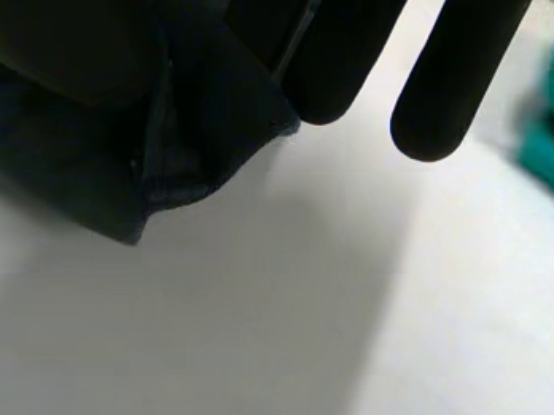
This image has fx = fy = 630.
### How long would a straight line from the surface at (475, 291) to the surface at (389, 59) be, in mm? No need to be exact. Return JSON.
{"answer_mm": 141}

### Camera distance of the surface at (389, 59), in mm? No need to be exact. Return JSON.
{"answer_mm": 303}

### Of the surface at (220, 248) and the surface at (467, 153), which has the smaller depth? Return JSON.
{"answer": "surface at (220, 248)"}

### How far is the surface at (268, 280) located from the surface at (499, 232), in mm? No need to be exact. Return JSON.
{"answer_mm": 105}

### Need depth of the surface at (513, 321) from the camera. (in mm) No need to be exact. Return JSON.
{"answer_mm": 198}

